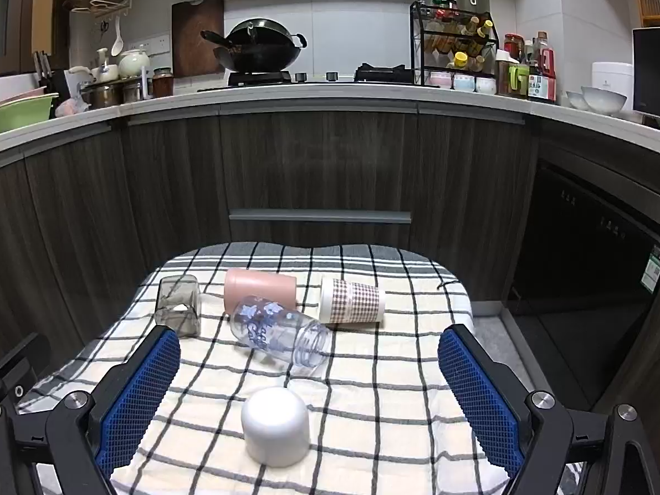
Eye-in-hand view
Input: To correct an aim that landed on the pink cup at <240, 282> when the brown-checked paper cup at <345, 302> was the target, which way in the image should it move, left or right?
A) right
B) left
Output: A
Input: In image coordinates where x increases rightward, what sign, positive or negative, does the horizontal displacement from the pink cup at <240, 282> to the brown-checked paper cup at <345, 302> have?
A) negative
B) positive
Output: B
